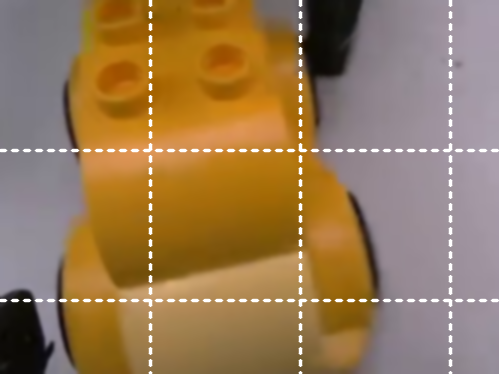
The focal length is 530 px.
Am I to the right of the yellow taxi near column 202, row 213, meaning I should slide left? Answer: Yes
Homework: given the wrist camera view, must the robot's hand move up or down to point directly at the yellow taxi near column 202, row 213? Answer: up
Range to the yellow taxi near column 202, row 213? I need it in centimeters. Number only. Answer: 8.2
